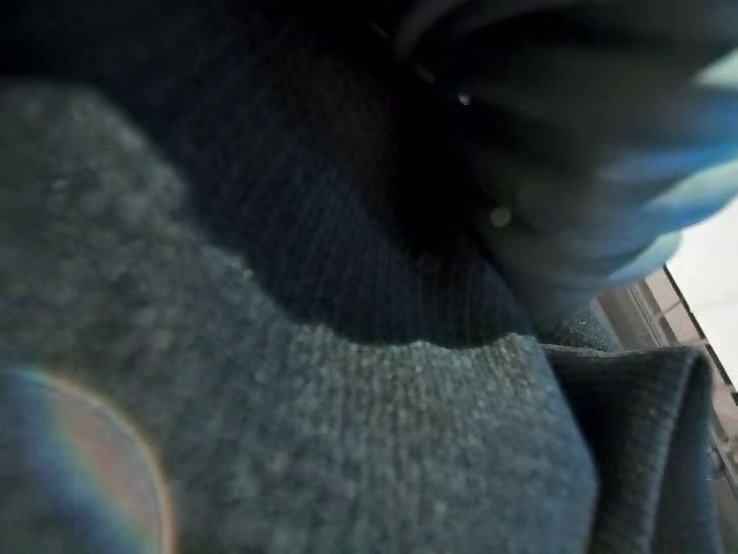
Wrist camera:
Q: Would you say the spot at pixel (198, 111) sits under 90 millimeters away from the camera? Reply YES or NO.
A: YES
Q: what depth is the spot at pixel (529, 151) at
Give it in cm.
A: 6.4 centimeters
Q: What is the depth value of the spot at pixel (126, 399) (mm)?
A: 52 millimeters
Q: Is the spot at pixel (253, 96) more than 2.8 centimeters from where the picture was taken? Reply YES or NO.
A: YES
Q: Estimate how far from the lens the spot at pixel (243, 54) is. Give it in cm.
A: 6.3 centimeters
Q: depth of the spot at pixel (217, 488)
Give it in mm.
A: 52 millimeters
